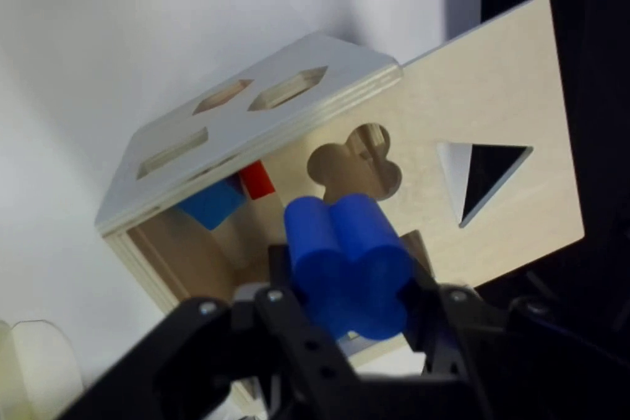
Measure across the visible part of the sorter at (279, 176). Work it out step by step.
Real span ≈ 21.2 cm
Edge pixels: (102, 204), (567, 133)
Span in the image = √((567 - 102)² + (204 - 133)²) = 470 px
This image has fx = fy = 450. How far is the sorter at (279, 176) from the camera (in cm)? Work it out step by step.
Distance = focal length · real span / span in the image = 450 · 21.2 / 470 = 20.3 cm
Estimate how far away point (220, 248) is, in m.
0.351
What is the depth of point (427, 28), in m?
0.308
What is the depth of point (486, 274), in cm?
23.2
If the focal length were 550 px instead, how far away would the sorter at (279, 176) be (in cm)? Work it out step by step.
Distance = focal length · real span / span in the image = 550 · 21.2 / 470 = 24.8 cm
